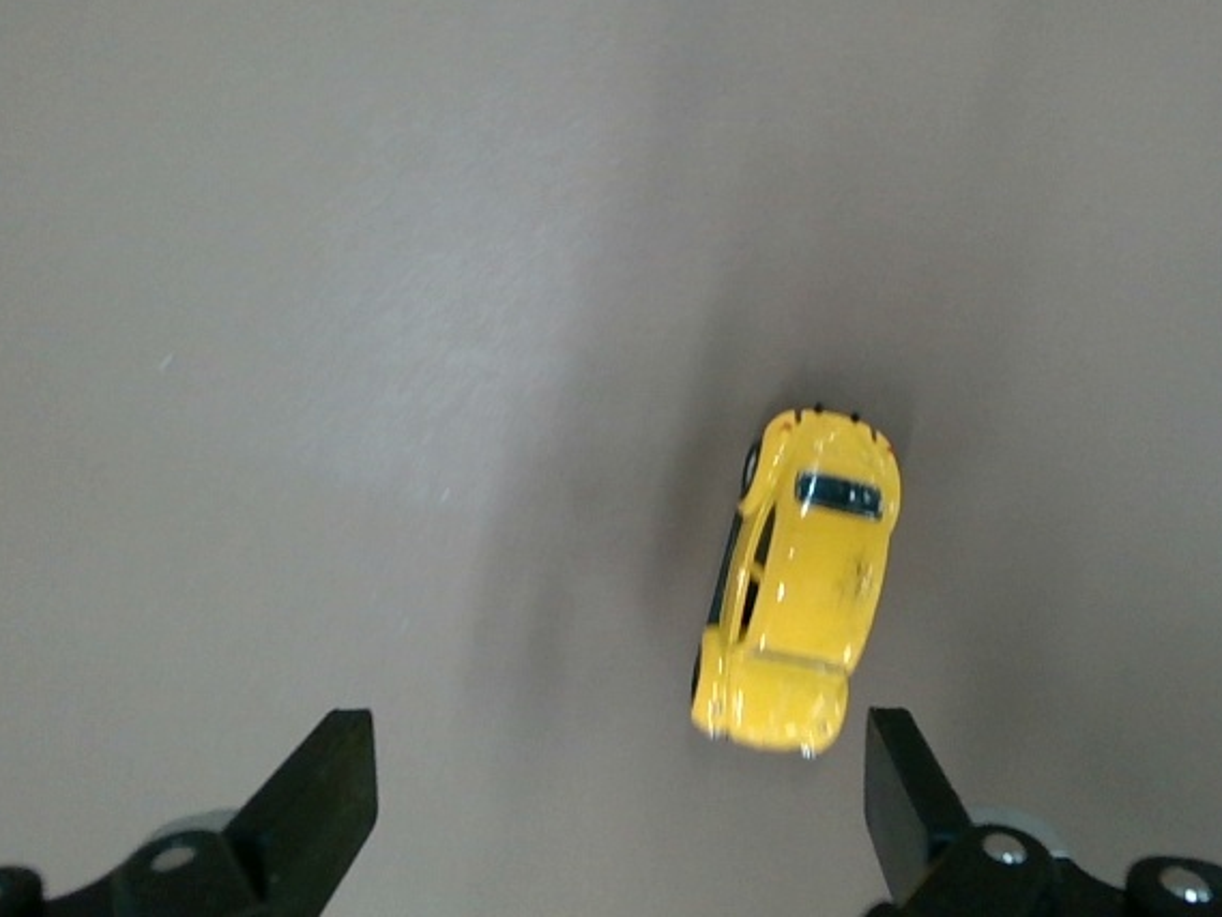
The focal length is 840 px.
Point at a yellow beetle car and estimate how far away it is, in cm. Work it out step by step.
Position in the image: (804, 568)
Opposite edges: (758, 749), (840, 415)
Apparent size = sqrt((840 - 758)^2 + (749 - 415)^2) = 344 px
True size: about 10.0 cm
Depth = focal length * true size / apparent size = 840 * 10.0 / 344 = 24.4 cm
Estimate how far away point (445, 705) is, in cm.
26.7
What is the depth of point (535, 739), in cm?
27.0
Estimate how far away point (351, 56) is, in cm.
24.7
